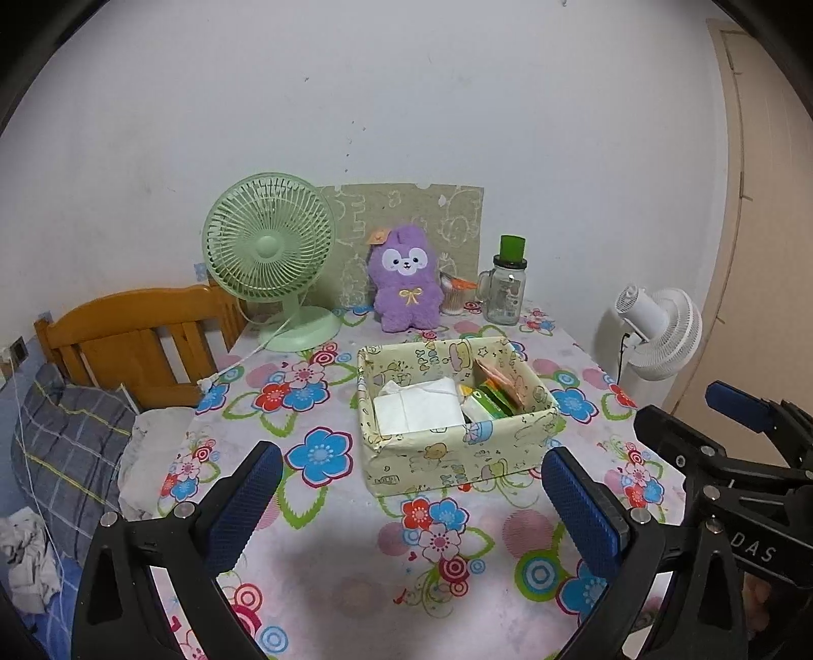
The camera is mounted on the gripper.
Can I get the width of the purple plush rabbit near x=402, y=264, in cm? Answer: 12.0 centimetres
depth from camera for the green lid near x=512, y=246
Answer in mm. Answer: 573 millimetres
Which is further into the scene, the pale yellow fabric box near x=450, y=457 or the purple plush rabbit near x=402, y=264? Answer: the purple plush rabbit
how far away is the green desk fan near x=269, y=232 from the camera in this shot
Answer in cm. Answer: 39.8 centimetres
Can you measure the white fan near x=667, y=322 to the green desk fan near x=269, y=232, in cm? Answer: 95.5 centimetres
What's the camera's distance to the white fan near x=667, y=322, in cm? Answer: 64.5 centimetres
